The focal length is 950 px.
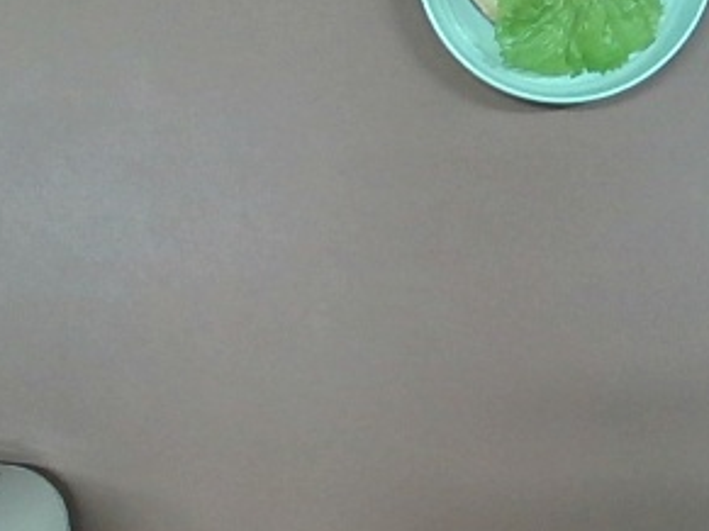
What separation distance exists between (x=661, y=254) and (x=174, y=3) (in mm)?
380

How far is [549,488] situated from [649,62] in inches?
11.81

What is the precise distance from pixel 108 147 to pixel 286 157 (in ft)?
0.411

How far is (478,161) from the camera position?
0.672 m

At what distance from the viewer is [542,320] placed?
669mm

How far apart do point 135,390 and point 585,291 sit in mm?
328

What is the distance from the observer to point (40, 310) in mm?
675

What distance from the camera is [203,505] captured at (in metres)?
0.671

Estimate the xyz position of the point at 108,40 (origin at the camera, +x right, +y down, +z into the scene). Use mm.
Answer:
(-171, -154, 677)

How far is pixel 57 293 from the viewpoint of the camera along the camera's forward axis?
67.5 centimetres

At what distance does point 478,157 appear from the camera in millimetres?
672

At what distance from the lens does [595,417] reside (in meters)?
0.667

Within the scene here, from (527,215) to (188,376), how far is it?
26.5 centimetres

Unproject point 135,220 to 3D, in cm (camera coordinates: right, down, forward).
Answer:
(-15.5, -3.1, 67.5)

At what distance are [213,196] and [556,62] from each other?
9.87 inches

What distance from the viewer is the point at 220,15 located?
0.676 metres

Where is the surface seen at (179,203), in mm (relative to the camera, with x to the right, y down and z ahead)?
(-124, -42, 675)

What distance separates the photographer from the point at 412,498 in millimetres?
668
